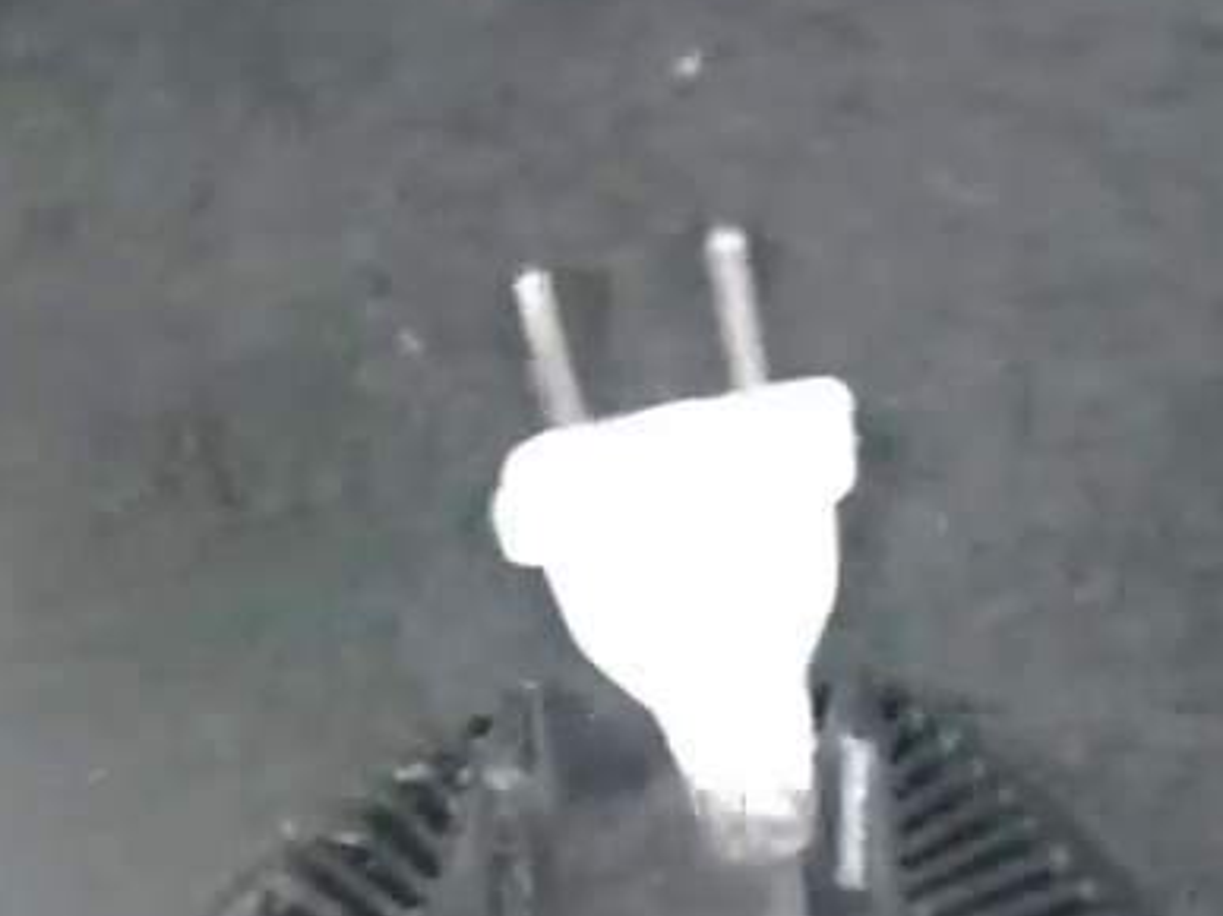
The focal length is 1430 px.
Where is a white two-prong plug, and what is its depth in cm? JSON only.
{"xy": [677, 522], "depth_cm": 10.7}
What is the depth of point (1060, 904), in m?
0.097
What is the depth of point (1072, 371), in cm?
10.2
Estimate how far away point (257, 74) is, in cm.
9.8
